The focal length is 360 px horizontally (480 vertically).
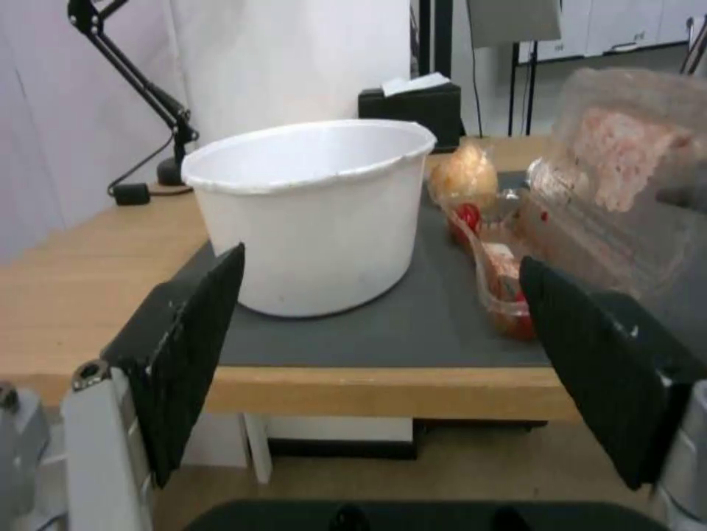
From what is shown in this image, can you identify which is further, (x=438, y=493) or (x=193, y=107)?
(x=438, y=493)

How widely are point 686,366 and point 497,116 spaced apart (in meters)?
3.09

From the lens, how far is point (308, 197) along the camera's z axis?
0.25 metres

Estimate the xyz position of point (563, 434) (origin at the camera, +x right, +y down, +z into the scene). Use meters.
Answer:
(0.709, 0.421, 1.191)

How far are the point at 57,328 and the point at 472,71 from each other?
2873 millimetres

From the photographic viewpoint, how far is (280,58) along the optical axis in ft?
2.67

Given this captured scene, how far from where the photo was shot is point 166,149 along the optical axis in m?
0.88

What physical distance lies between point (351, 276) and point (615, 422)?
21.9 centimetres

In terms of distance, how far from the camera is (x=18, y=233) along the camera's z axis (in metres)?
0.87

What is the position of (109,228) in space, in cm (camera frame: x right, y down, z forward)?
(-36.6, -4.3, 53.3)

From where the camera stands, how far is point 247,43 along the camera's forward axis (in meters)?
0.81

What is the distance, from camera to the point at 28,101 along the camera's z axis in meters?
0.87

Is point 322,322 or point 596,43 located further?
point 596,43

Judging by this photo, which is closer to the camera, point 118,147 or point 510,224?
point 510,224

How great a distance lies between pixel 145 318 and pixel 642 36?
3.37 metres

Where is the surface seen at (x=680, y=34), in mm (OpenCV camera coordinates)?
(2263, -1203, 2457)

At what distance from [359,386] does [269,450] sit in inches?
42.73

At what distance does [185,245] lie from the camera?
46.1cm

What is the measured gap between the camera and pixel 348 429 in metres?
1.15

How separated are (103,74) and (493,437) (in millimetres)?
1368

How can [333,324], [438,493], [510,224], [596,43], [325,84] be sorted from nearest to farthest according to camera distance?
[333,324] < [510,224] < [325,84] < [438,493] < [596,43]

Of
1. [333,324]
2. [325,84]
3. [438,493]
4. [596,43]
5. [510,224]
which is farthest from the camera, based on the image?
[596,43]

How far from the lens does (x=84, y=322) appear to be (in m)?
0.34
